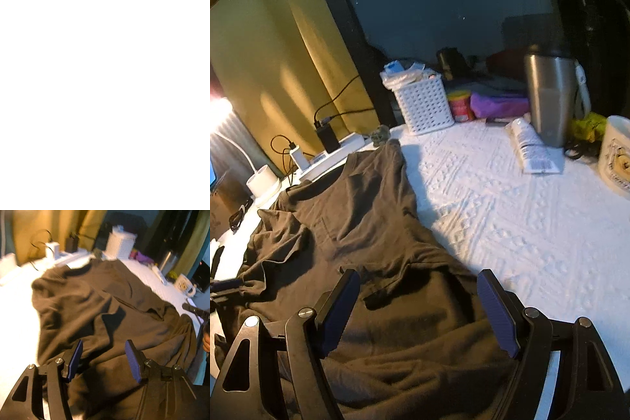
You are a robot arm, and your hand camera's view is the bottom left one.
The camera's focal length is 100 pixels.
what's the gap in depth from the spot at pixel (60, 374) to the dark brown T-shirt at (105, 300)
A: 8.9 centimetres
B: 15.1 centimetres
B: 15.1 centimetres
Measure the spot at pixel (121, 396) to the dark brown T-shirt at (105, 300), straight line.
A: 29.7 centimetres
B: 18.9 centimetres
B: 18.9 centimetres
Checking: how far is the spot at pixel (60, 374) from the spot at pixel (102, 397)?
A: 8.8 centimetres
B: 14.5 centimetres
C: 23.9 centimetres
A: 8.8 centimetres
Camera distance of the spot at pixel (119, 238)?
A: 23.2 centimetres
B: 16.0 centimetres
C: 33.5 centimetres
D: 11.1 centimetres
C: 33.5 centimetres
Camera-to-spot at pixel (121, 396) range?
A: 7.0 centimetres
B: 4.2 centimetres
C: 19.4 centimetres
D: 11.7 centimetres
D: 11.7 centimetres
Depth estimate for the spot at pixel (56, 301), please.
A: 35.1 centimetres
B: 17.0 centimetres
B: 17.0 centimetres
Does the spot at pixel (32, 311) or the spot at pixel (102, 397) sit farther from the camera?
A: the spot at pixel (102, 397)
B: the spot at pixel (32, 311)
B: the spot at pixel (32, 311)
